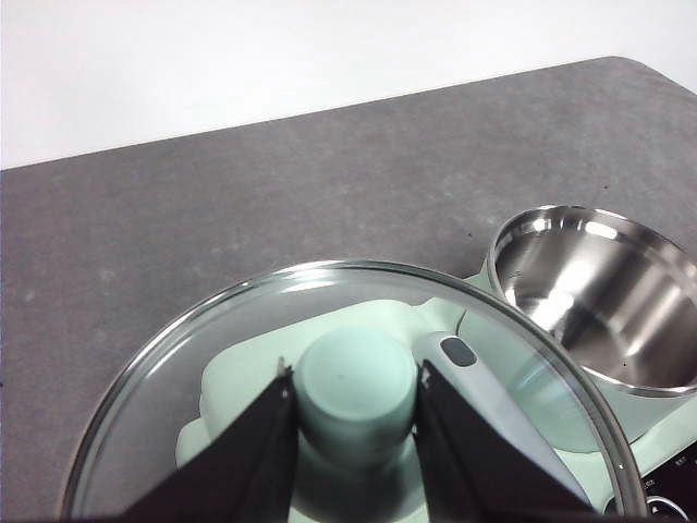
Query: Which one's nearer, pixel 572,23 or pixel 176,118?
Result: Pixel 176,118.
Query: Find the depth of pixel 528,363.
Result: 167 mm.
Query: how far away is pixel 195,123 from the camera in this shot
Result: 622 mm.
